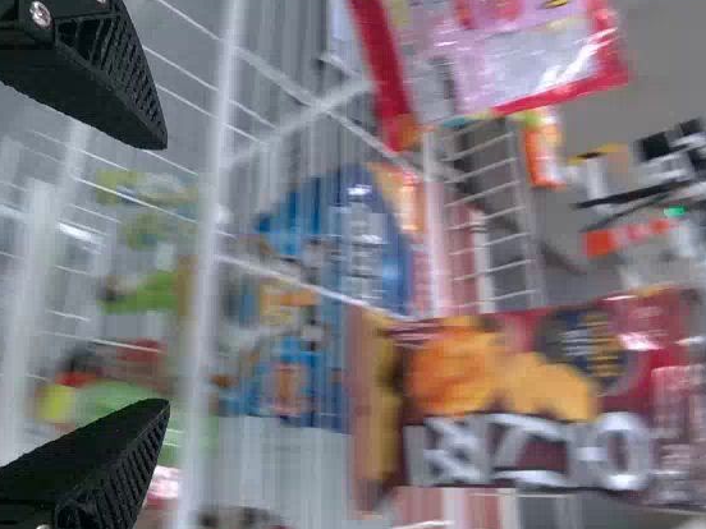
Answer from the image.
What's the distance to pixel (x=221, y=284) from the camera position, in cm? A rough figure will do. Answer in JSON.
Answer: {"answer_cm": 51}
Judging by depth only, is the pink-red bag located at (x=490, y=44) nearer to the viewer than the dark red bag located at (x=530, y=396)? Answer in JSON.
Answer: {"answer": false}
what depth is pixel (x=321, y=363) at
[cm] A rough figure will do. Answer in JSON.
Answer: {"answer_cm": 45}
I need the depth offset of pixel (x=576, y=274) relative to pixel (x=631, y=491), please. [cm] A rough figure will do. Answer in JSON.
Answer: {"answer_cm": 119}
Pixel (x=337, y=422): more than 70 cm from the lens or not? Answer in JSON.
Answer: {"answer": false}
